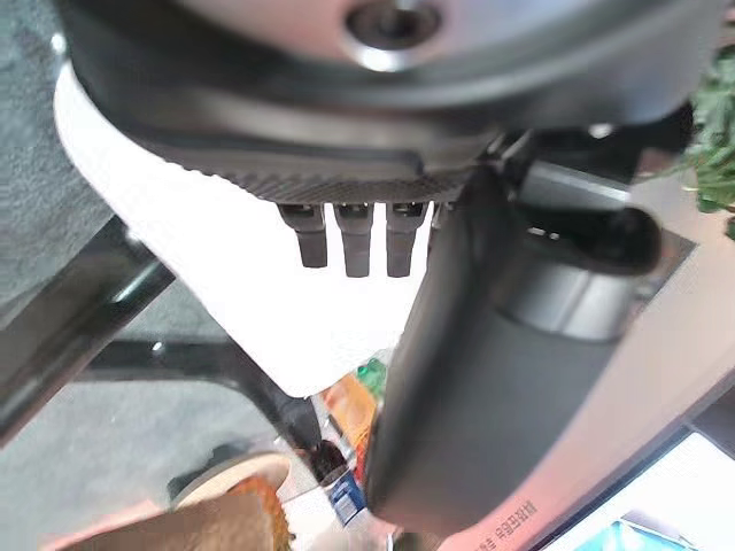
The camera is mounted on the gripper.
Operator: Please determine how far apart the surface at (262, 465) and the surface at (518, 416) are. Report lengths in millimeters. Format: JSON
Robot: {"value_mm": 580}
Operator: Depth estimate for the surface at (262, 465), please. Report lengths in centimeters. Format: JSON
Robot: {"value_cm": 54.1}
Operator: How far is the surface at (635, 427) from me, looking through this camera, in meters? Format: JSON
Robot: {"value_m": 1.159}
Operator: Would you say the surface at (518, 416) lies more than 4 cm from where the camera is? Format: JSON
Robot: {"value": true}
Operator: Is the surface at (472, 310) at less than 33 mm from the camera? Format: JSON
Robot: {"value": false}
